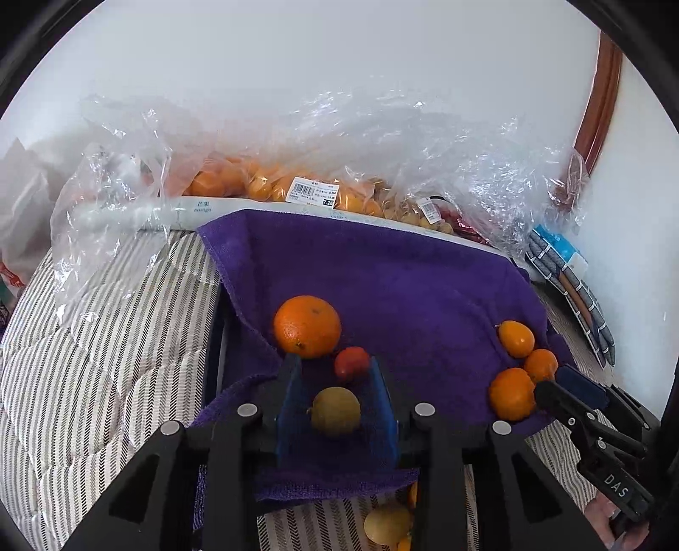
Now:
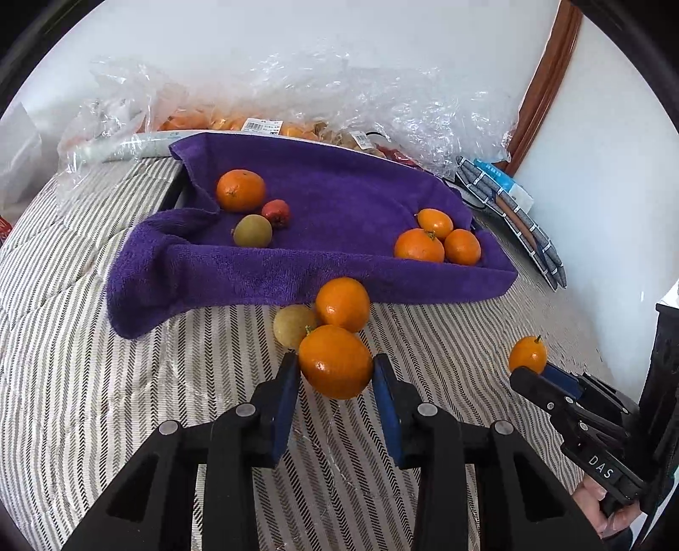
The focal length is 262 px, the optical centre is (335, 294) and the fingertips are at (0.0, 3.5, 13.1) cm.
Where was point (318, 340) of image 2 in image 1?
out of view
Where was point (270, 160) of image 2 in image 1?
[331, 252]
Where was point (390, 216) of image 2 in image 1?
[471, 335]
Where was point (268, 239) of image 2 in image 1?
[355, 419]
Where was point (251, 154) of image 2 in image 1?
[308, 246]
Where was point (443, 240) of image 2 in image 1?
[525, 360]
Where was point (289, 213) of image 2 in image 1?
[369, 365]
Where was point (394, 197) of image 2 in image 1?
[471, 301]
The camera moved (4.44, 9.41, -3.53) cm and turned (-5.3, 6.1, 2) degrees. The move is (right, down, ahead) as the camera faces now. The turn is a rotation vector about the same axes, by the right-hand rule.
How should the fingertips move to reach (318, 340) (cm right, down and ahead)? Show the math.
In image 1: out of view, so can't triangulate
Estimated depth ≈ 11.6 cm
Right of the camera = (x - centre x) * depth / focal length = (318 - 335) * 11.6 / 262 = -0.8 cm
Down from the camera = (y - centre y) * depth / focal length = (340 - 294) * 11.6 / 262 = 2.0 cm
Offset = (right, down, depth) - fingertips = (-0.8, 2.0, 11.6) - (0.0, 3.5, 13.1) = (-0.8, -1.5, -1.5) cm
If I closed now, would that point be between the fingertips? maybe
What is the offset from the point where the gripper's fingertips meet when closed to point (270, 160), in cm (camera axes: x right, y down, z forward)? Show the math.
In image 1: (331, 252)
Lens distortion: too large to triangulate
Estimated depth ≈ 26.0 cm
Right of the camera ≈ -7.4 cm
Down from the camera ≈ -15.1 cm
Offset = (right, down, depth) - fingertips = (-7.4, -15.1, 26.0) - (0.0, 3.5, 13.1) = (-7.4, -18.6, 12.9) cm
If I closed now, would that point be between the fingertips? no
